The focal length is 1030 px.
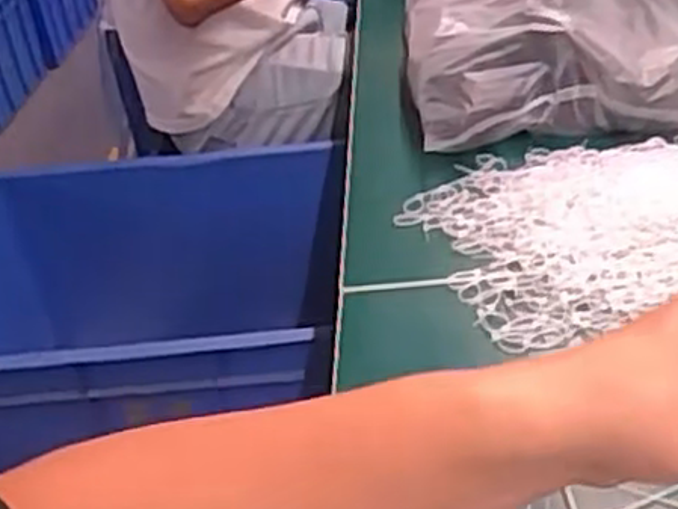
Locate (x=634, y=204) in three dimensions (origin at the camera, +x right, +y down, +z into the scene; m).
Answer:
(0.201, -0.033, 0.692)

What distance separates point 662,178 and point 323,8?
0.894 meters

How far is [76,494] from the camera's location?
0.387 metres

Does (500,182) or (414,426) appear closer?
(414,426)

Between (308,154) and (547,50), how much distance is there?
20.12 inches

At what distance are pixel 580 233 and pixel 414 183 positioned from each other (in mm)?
158

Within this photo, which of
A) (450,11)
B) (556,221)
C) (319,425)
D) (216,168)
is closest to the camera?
(319,425)

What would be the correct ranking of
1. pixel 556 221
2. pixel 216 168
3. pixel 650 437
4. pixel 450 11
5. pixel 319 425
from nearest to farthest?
pixel 650 437 < pixel 319 425 < pixel 556 221 < pixel 450 11 < pixel 216 168

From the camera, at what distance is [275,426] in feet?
1.267

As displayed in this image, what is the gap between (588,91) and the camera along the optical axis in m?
0.816

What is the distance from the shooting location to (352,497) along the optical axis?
36.4cm

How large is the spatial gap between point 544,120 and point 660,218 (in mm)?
184

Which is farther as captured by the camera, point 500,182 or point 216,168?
point 216,168

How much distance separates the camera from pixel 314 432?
377mm

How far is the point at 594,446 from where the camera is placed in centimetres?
34.8

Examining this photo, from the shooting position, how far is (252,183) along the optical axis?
129.4 centimetres

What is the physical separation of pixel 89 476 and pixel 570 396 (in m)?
0.183

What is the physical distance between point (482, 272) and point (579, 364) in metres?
0.329

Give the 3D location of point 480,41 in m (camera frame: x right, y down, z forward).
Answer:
(0.115, -0.170, 0.838)

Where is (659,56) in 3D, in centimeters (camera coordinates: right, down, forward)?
(25.4, -15.6, 81.4)

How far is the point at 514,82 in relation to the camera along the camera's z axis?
0.813 meters

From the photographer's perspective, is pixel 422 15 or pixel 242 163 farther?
pixel 242 163

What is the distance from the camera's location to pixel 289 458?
375 mm
